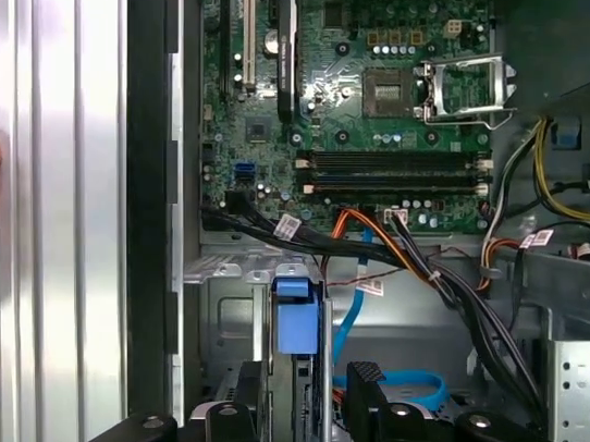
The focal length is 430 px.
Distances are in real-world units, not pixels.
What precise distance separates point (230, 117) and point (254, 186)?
6.3 cm

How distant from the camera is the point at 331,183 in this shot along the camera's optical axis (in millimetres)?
359

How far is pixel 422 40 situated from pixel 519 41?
74 millimetres

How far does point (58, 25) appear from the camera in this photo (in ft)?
1.249

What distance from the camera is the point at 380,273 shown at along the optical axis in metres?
0.331

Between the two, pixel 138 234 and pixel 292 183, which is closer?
pixel 138 234

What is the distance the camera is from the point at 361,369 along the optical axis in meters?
0.147

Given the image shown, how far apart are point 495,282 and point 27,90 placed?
0.436 m

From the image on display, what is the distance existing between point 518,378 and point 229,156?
26.5cm

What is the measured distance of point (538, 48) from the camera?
312 mm

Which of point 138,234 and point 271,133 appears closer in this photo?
point 138,234

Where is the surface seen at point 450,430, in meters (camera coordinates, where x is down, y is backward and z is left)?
(0.054, -0.113, -0.040)

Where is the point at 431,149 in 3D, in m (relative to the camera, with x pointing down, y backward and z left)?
(-0.061, -0.370, -0.116)

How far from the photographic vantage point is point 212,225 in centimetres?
36.0

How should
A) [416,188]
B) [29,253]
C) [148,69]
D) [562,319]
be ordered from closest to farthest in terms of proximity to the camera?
[148,69], [562,319], [416,188], [29,253]

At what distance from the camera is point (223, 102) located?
365 mm

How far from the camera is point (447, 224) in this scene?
1.219 feet
